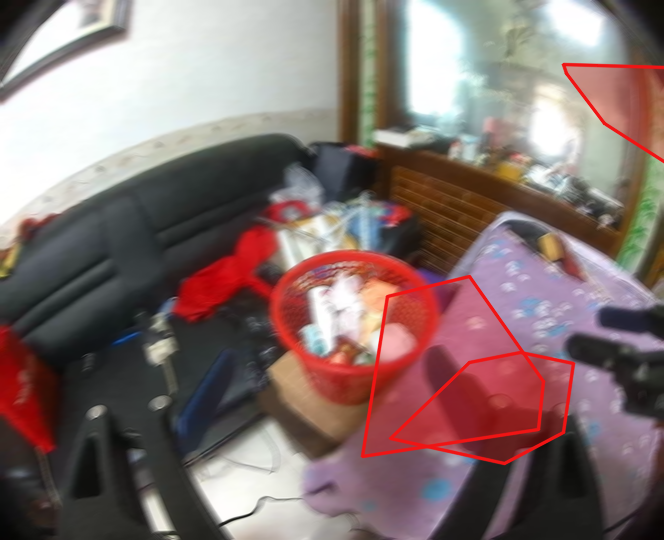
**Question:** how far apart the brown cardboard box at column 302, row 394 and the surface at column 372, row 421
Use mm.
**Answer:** 197 millimeters

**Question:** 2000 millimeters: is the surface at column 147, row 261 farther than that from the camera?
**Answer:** no

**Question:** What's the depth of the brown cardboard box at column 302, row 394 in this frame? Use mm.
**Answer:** 396 millimeters

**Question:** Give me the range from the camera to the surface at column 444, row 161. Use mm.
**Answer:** 920 millimeters

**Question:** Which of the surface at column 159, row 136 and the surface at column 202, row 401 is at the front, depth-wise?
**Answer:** the surface at column 202, row 401

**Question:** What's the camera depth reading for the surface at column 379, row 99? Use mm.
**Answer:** 1021 millimeters

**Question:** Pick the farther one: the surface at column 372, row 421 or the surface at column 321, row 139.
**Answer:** the surface at column 321, row 139

